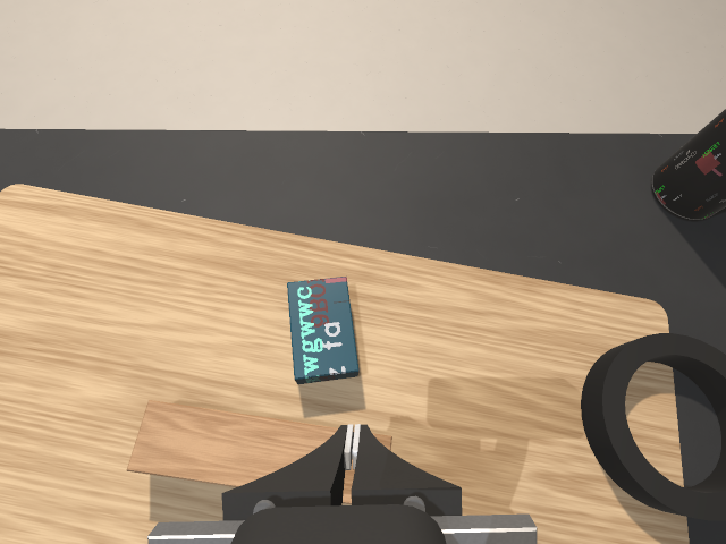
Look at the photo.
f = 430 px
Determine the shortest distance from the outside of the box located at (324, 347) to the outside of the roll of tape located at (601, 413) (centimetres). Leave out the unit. 14.3
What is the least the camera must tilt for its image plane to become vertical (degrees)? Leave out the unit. 68
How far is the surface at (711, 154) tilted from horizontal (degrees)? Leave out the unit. 90
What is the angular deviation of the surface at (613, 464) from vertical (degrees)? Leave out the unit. 0
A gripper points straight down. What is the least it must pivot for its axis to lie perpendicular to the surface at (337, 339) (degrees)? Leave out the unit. 0
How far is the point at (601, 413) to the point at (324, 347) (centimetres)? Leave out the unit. 16.6
